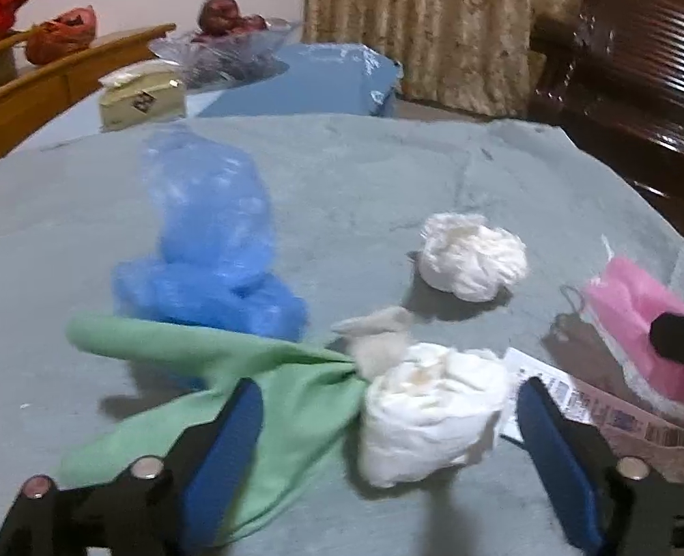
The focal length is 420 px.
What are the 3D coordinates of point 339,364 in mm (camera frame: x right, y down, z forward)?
(-1, 33, 158)

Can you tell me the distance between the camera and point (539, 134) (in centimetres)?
39.3

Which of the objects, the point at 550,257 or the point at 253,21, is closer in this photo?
the point at 550,257

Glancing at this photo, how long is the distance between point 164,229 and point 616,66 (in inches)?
70.01

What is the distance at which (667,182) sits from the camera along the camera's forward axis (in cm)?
92.8

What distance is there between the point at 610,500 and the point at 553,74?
1339 mm

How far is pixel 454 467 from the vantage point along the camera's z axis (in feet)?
0.504

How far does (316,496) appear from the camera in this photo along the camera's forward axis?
14.9 cm

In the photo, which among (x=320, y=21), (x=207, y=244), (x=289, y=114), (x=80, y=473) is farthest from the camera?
(x=320, y=21)

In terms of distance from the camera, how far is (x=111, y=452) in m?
0.122

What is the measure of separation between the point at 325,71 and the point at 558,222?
0.530m

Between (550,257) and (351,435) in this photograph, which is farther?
(550,257)

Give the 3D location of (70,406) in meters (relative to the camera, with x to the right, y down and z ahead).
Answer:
(-0.143, 0.065, 0.178)

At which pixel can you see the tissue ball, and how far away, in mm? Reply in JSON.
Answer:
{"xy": [429, 419], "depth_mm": 126}

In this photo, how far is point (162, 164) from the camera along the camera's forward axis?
0.157 metres

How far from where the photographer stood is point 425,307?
0.732ft

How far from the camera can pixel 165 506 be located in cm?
6.6

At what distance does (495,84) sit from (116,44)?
5.629ft
